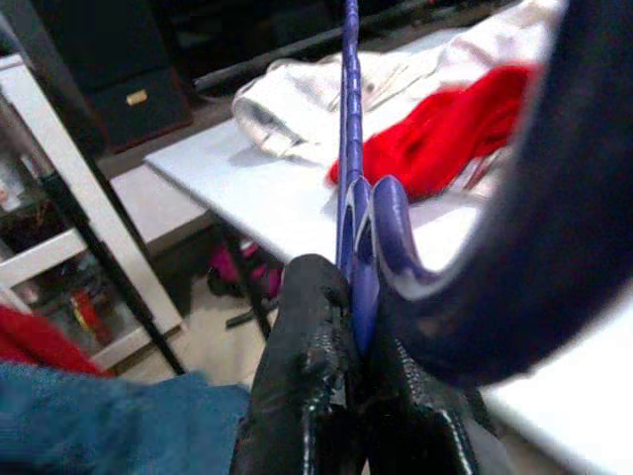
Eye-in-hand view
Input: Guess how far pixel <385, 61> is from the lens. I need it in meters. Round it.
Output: I'd say 0.47 meters.
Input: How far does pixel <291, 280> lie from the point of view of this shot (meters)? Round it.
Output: Roughly 0.08 meters from the viewpoint.
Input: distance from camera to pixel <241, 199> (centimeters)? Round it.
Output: That's 41 centimeters.
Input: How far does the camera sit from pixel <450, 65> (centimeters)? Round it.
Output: Roughly 39 centimeters.
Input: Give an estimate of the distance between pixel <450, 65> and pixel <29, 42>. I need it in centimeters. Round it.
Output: Around 102 centimeters, point to point.
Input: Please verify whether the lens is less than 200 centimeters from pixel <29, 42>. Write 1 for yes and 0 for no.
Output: 1
